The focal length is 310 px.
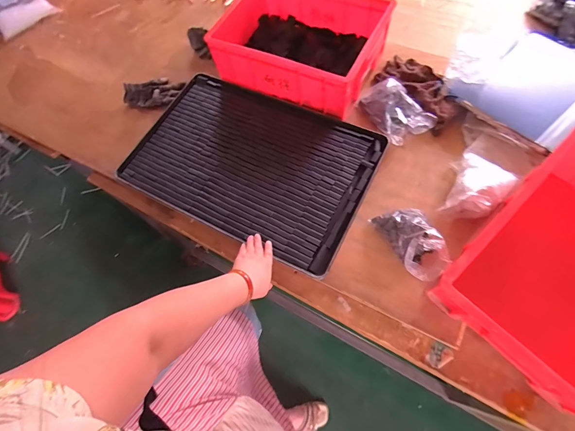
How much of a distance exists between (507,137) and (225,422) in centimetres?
78.9

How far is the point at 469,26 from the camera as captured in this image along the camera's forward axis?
2.767 feet

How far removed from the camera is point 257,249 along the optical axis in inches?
25.89

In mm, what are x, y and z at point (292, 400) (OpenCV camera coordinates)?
(21, 738, 1238)

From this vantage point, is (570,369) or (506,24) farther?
(506,24)

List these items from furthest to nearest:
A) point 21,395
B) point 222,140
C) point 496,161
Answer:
1. point 222,140
2. point 496,161
3. point 21,395

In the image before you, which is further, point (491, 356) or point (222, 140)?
point (222, 140)

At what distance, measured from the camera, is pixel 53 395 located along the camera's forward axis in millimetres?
219

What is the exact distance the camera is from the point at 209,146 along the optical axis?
809 millimetres

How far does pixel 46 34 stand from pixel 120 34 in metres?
0.28

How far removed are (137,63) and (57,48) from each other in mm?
243

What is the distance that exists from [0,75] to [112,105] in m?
0.36

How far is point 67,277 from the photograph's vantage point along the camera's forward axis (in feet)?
5.17

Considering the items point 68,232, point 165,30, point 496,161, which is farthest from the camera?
point 68,232

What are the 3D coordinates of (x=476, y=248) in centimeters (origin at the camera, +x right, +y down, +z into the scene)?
(31.2, 5.4, 51.1)

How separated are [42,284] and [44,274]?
2.13 inches

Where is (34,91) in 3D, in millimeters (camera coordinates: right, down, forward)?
(-775, -381, 950)

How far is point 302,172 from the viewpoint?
0.75 m

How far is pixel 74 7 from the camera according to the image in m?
1.12

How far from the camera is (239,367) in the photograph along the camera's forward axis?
0.63 metres

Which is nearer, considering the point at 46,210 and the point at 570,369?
the point at 570,369

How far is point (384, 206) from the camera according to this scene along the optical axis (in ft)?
2.30

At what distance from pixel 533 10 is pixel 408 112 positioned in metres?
0.53
